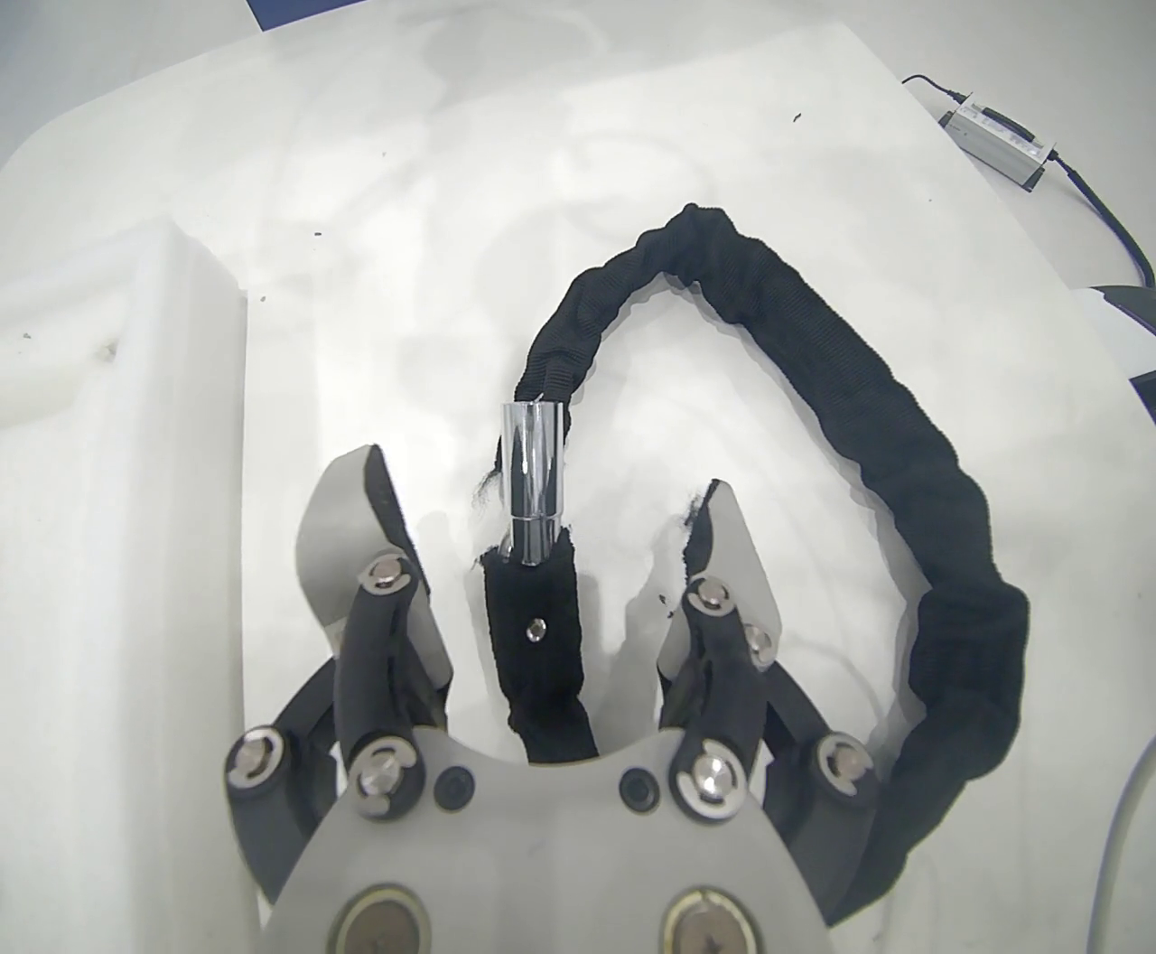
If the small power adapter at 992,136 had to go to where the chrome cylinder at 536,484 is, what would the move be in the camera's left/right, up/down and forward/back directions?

left by 108.7 cm / down by 85.6 cm / back by 79.7 cm

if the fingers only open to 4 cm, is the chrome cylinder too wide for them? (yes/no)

no

